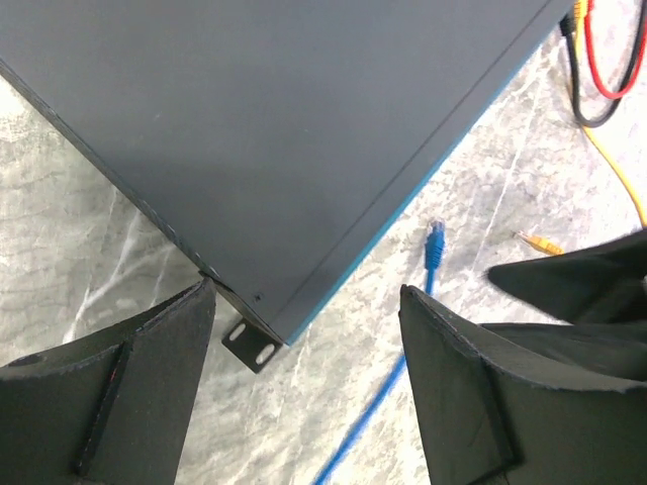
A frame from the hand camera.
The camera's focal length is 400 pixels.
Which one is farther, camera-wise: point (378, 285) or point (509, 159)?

point (509, 159)

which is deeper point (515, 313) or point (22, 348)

point (515, 313)

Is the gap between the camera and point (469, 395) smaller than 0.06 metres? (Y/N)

N

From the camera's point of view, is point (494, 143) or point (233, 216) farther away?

point (494, 143)

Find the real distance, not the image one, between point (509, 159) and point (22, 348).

0.384 metres

